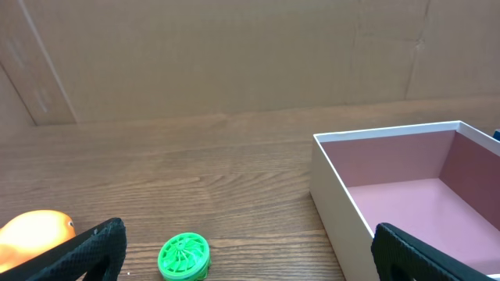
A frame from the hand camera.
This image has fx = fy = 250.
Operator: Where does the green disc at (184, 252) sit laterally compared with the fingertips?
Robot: Left: 6.5cm.
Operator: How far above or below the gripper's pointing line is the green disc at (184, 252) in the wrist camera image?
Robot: Down: 13.7cm.
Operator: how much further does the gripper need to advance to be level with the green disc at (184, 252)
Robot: 10.6cm.
